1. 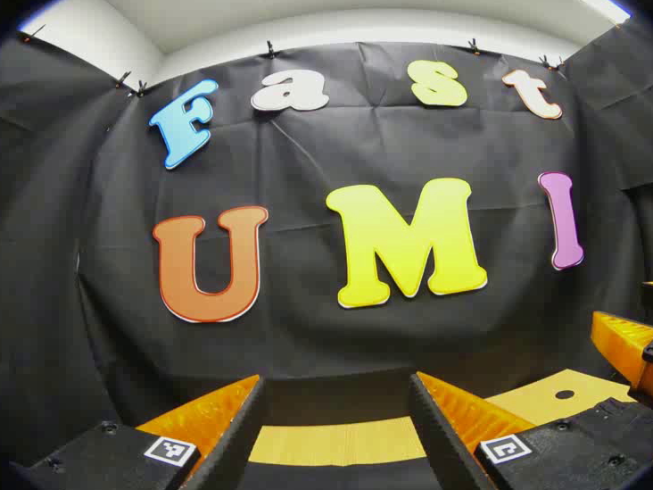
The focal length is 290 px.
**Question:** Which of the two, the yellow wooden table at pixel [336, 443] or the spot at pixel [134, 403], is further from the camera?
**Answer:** the spot at pixel [134, 403]

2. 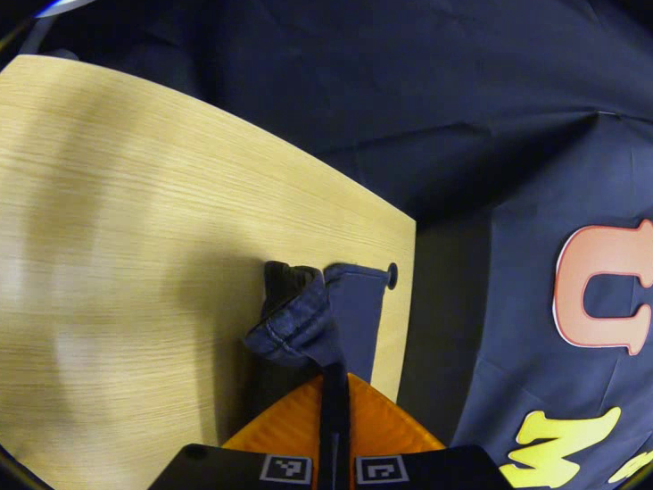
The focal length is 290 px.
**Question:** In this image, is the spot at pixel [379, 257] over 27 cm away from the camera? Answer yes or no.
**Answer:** yes

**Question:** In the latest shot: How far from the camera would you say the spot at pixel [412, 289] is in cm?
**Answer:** ~63.2 cm

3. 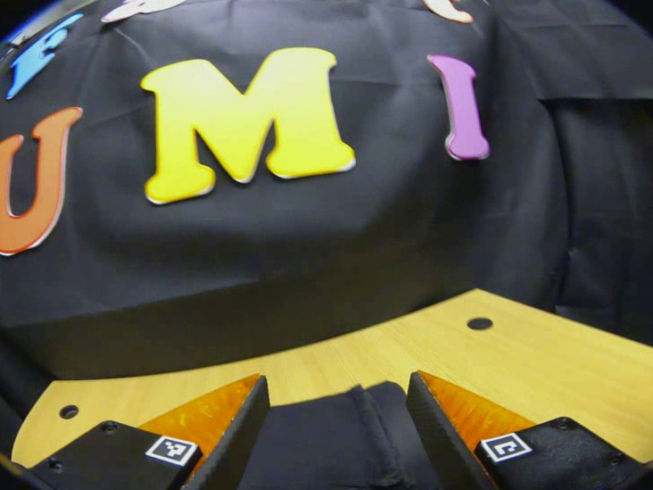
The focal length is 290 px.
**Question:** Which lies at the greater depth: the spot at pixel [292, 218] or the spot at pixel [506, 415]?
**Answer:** the spot at pixel [292, 218]

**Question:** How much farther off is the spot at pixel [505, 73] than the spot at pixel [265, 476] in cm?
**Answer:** ~20.8 cm

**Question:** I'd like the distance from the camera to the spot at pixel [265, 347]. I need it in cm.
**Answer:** ~38.0 cm

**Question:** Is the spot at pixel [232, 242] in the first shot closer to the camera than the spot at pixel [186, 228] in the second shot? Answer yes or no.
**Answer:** no

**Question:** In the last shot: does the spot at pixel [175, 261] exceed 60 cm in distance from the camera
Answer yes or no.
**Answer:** no

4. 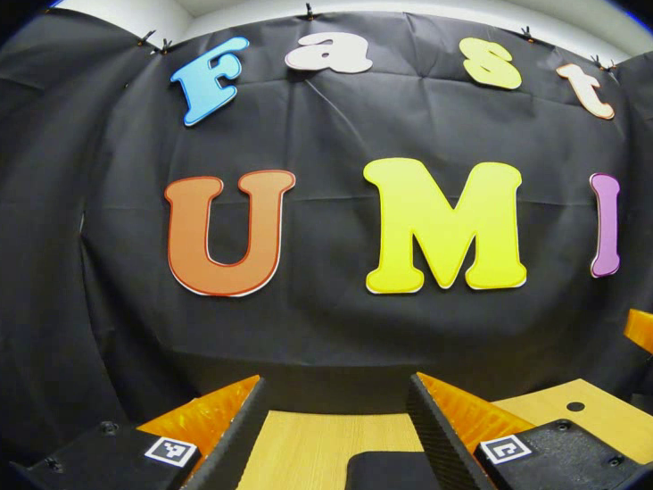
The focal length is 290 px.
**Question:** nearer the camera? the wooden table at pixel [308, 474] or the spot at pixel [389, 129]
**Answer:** the wooden table at pixel [308, 474]

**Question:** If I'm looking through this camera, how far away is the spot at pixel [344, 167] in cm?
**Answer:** ~42.4 cm

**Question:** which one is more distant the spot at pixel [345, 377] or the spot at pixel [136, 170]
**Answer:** the spot at pixel [136, 170]

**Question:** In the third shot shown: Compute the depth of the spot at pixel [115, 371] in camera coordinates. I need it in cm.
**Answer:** ~30.1 cm

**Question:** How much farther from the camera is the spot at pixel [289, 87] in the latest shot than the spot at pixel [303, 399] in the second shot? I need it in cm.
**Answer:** 35.0 cm

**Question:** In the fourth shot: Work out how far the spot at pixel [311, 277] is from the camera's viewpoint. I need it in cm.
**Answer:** ~41.6 cm

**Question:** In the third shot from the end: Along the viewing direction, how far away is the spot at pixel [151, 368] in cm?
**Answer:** ~16.5 cm

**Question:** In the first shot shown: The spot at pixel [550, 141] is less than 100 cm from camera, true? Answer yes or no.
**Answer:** yes

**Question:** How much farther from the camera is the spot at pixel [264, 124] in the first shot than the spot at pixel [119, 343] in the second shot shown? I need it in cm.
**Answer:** 55.1 cm

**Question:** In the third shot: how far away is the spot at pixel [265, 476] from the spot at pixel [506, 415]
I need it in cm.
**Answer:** ~23.5 cm

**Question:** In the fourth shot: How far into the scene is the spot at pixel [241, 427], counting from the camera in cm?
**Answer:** ~8.8 cm

